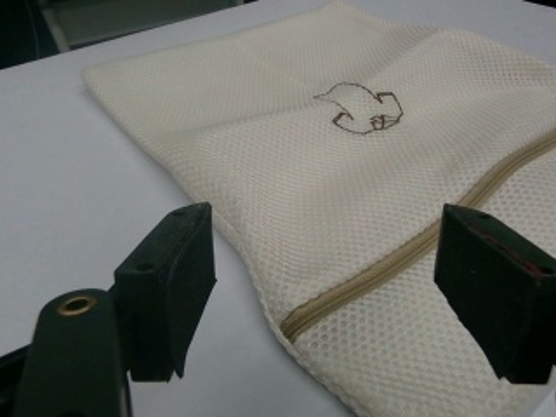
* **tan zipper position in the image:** (409,252)
